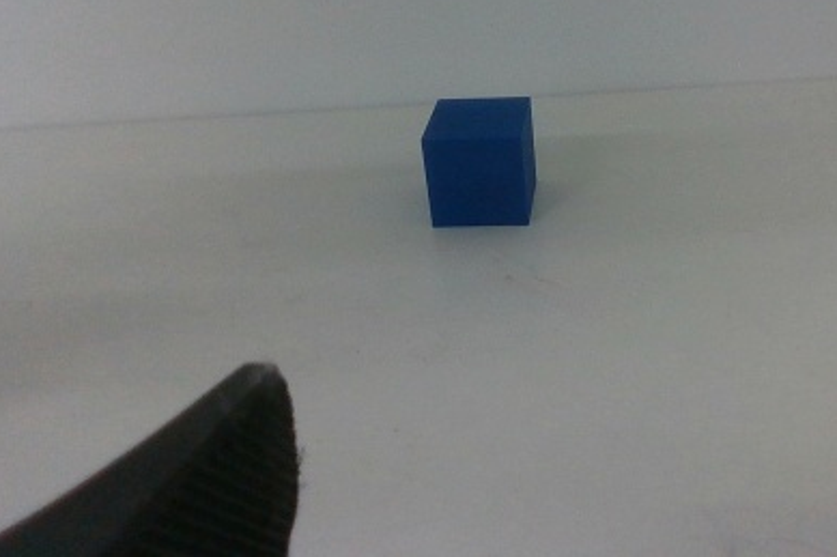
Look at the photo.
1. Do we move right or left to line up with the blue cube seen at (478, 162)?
left
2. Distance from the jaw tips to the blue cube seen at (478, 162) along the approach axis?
approx. 13.7 in
